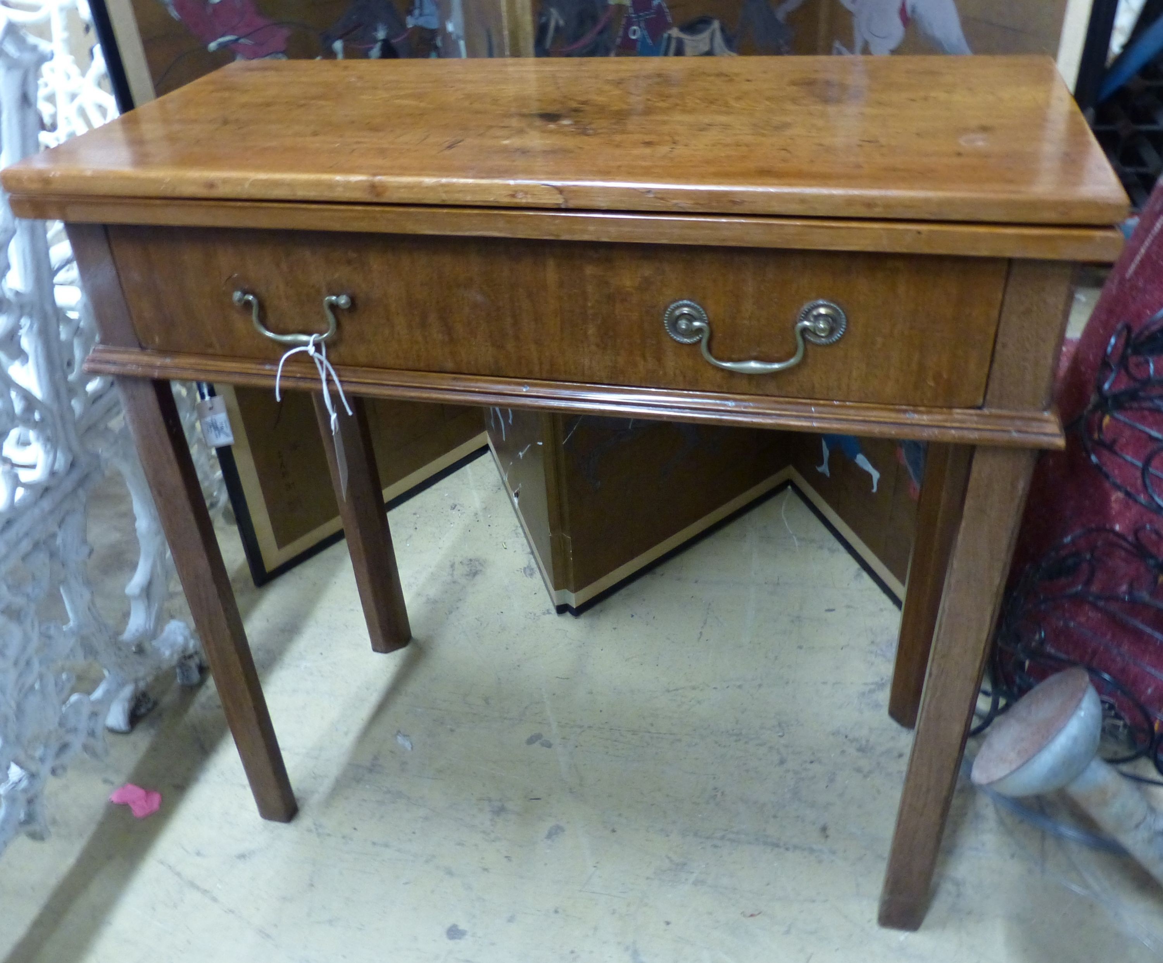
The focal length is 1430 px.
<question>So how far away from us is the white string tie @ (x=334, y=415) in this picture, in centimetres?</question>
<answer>115.0</answer>
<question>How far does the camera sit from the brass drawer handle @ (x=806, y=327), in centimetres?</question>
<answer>97.9</answer>
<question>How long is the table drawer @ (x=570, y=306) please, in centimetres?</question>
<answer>61.6</answer>
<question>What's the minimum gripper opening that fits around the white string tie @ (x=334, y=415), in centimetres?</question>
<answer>5.1</answer>
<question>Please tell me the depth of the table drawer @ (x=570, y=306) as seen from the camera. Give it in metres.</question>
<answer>1.015</answer>
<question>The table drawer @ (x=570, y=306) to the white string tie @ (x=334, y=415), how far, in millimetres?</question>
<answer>244</answer>
